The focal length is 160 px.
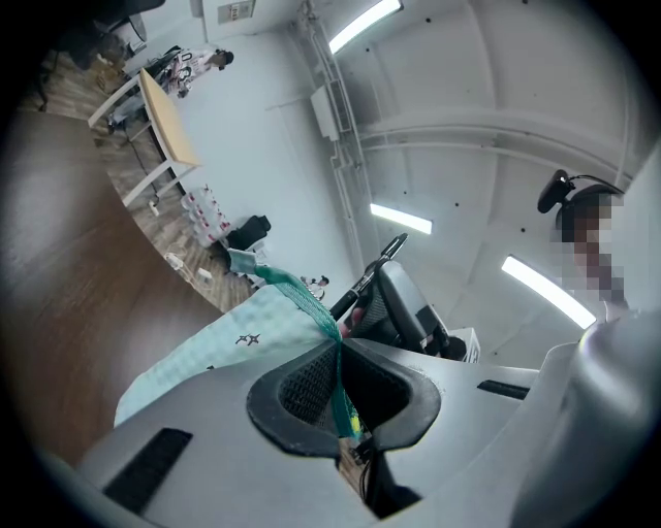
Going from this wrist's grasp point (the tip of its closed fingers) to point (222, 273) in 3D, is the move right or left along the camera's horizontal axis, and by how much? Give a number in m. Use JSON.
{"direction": "left", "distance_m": 1.978}

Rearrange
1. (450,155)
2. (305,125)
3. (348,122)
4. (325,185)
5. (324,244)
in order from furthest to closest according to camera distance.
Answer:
1. (324,244)
2. (325,185)
3. (305,125)
4. (348,122)
5. (450,155)

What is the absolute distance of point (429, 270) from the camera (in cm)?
359.5

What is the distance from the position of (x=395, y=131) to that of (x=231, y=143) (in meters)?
2.769

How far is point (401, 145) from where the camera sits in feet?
6.830

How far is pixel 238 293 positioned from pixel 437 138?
4.117 m

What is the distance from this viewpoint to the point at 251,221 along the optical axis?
268.8 cm

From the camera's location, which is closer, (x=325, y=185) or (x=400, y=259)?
(x=325, y=185)

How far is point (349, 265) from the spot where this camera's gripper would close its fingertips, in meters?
4.951

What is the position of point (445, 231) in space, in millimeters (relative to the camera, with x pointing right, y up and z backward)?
(2085, 611, -2603)

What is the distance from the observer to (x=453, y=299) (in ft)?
10.756

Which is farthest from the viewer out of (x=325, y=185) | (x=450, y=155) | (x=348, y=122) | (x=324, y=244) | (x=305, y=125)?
(x=324, y=244)

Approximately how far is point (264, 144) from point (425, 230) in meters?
3.162

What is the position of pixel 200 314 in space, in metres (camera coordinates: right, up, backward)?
(-0.515, -0.193, -0.474)

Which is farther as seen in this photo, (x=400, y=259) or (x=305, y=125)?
(x=400, y=259)

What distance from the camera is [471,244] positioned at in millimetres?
2246

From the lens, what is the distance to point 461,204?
2041 mm

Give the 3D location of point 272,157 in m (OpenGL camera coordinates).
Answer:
(-1.238, 2.069, -2.579)

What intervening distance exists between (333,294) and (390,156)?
4249mm

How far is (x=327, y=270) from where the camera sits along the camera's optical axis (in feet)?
15.150

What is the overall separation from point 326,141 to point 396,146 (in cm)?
159.7

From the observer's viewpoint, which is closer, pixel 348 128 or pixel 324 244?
pixel 348 128

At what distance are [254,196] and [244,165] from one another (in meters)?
0.626

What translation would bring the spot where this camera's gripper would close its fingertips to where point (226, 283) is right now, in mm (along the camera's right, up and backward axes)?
(-1865, -281, -2234)

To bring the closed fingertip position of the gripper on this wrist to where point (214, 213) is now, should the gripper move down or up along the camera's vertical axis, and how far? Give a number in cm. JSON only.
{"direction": "up", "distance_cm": 90.8}

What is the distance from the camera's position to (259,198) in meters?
2.827

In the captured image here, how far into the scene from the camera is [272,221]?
124.58 inches
